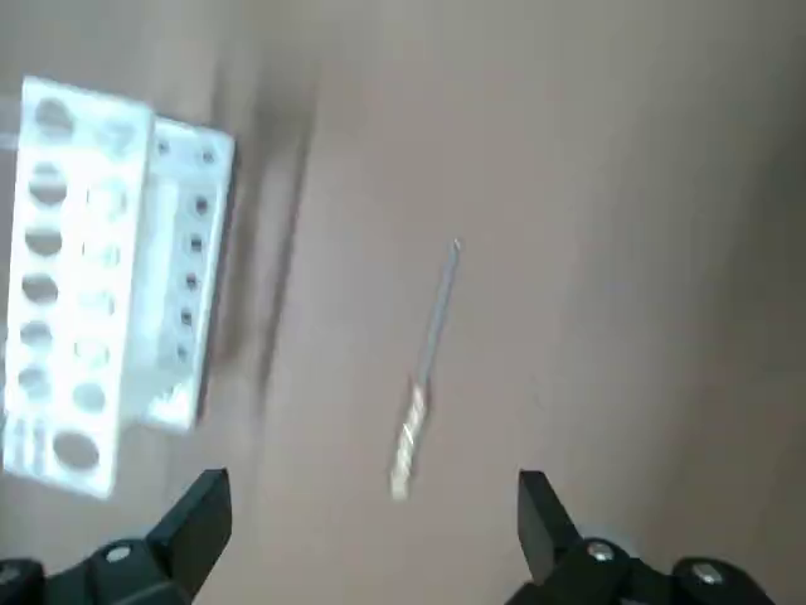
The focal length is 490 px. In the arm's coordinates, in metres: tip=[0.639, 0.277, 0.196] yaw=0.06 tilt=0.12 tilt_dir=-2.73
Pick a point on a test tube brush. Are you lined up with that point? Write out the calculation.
Test tube brush: pixel (425, 371)
Spot straight below the gripper: (424, 339)
Error right in the picture ~ 0.001 m
Error up in the picture ~ -0.023 m
Picture right, in the arm's axes = (cos(yaw), sin(yaw)) = (cos(0.06), sin(0.06)) = (0.998, 0.060)
Picture up, in the arm's axes = (-sin(yaw), cos(yaw)) = (-0.060, 0.998)
Move = error right * picture right + error up * picture up = 0.001 * (0.998, 0.060) + (-0.023) * (-0.060, 0.998) = (0.002, -0.023) m
Goal = tip + move = (0.639, 0.277) + (0.002, -0.023) = (0.641, 0.254) m
Length of the move = sqrt(0.002**2 + (-0.023)**2) = 0.023 m
Lined up (within 0.02 m)? 0.023 >= 0.02, so no
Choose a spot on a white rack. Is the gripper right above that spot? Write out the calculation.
White rack: pixel (101, 271)
Spot straight below the gripper: (424, 339)
Error right in the picture ~ -0.167 m
Error up in the picture ~ 0.057 m
Picture right, in the arm's axes = (cos(yaw), sin(yaw)) = (cos(0.06), sin(0.06)) = (0.998, 0.060)
Picture up, in the arm's axes = (-sin(yaw), cos(yaw)) = (-0.060, 0.998)
Move = error right * picture right + error up * picture up = -0.167 * (0.998, 0.060) + 0.057 * (-0.060, 0.998) = (-0.170, 0.047) m
Goal = tip + move = (0.639, 0.277) + (-0.170, 0.047) = (0.469, 0.324) m
Length of the move = sqrt((-0.170)**2 + 0.047**2) = 0.176 m
Lined up (within 0.02 m)? 0.176 >= 0.02, so no
